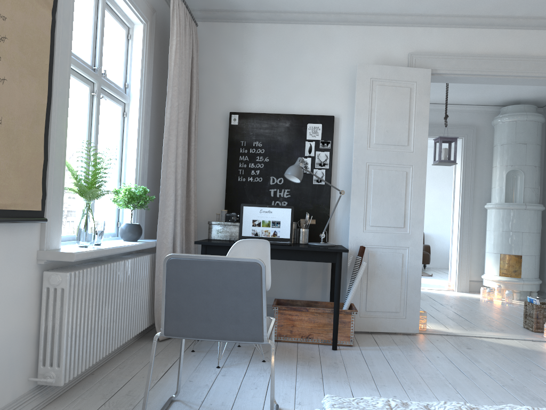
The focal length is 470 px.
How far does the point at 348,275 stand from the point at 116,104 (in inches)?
91.4

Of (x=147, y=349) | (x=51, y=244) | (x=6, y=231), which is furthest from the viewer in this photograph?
(x=147, y=349)

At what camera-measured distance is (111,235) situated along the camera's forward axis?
11.0 ft

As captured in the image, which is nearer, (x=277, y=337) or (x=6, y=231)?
(x=6, y=231)

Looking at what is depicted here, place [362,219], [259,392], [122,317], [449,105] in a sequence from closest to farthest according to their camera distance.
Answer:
1. [259,392]
2. [122,317]
3. [362,219]
4. [449,105]

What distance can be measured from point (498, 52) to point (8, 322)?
4270mm

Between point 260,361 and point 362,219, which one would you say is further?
point 362,219

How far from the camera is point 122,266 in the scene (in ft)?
9.70

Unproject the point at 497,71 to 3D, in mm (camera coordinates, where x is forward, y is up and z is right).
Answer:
(4177, 1252, 1981)

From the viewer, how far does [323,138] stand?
4.24 metres

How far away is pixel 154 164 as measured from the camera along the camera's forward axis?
12.9 ft

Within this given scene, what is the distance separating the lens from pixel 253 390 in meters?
2.63

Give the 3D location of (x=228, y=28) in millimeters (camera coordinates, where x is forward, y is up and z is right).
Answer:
(4367, 1708, -411)

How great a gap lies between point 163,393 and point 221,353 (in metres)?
0.82

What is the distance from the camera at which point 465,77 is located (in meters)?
4.24

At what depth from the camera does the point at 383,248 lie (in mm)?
4129

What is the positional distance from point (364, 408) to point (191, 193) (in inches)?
129

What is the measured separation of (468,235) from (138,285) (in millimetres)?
5465

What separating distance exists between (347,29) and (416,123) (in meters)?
1.06

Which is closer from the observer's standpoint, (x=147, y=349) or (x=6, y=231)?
(x=6, y=231)

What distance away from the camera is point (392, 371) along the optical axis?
3.09 meters

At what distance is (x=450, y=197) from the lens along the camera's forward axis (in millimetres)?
11080

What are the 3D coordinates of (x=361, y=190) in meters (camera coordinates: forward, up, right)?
(4.11, 0.20, 0.77)
